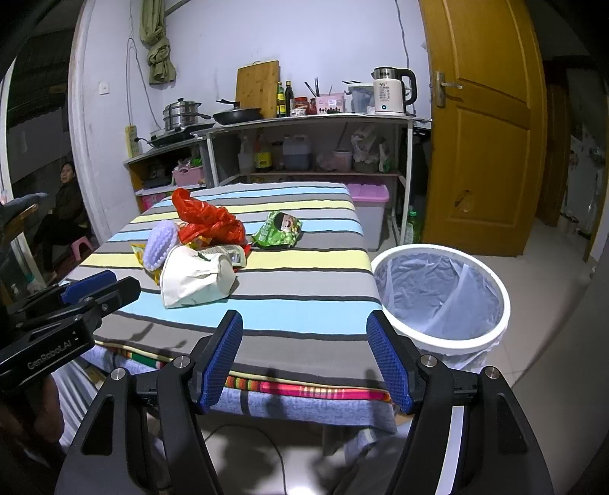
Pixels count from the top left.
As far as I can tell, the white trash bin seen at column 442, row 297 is 0.42 m from the camera.
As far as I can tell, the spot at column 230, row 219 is 0.31 m from the camera.
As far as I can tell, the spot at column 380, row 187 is 1.20 m from the camera.
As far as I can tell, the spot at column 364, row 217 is 1.15 m from the camera.
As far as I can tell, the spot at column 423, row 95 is 1.05 m from the camera.
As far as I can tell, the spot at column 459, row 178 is 0.95 m from the camera.
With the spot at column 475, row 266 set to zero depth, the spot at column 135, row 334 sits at -0.14 m.
